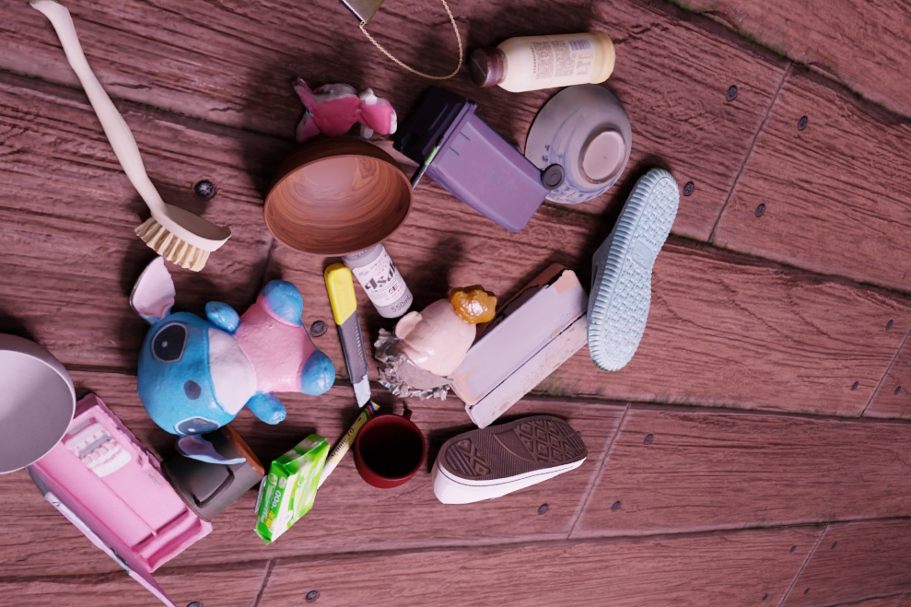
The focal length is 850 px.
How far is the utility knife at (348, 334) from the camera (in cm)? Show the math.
Edge pixels: (335, 263), (364, 406)
Real size across the line of sight ≈ 16.9 cm
Size in pixels = √((364 − 335)² + (406 − 263)²) = 146 px
Distance from the camera = focal length × real size ÷ size in pixels = 850 × 16.9 ÷ 146 = 98.4 cm
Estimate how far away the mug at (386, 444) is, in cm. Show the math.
Edge pixels: (390, 413), (390, 488)
Real size across the line of sight ≈ 9.4 cm
Size in pixels = 488 − 413 = 75 px
Distance from the camera = focal length × real size ÷ size in pixels = 850 × 9.4 ÷ 75 = 106.5 cm
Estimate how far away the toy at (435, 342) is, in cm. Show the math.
Edge pixels: (468, 286), (402, 398)
Real size across the line of sight ≈ 15.3 cm
Size in pixels = √((468 − 402)² + (398 − 286)²) = 130 px
Distance from the camera = focal length × real size ÷ size in pixels = 850 × 15.3 ÷ 130 = 100.0 cm
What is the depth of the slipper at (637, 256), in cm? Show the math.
Edge pixels: (654, 167), (600, 368)
Real size across the line of sight ≈ 27.4 cm
Size in pixels = √((654 − 600)² + (368 − 167)²) = 208 px
Distance from the camera = focal length × real size ÷ size in pixels = 850 × 27.4 ÷ 208 = 112.0 cm
